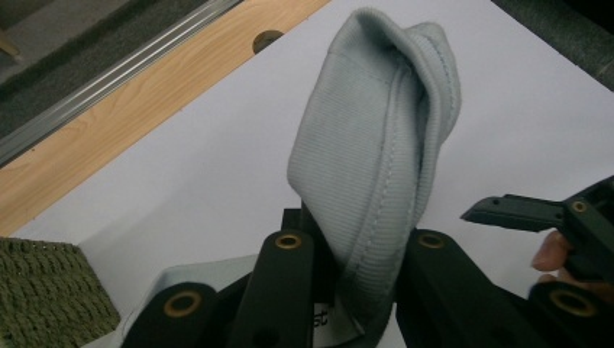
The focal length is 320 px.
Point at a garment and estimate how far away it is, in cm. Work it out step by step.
Location: (380, 116)
Opposite edges: (293, 149), (428, 195)
Apparent size = √((428 − 293)² + (195 − 149)²) = 143 px
Real size ≈ 3.7 cm
Distance = focal length × real size ÷ apparent size = 320 × 3.7 ÷ 143 = 8.3 cm
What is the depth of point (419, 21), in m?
0.401
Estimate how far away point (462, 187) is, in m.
0.340
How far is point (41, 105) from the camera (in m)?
1.112
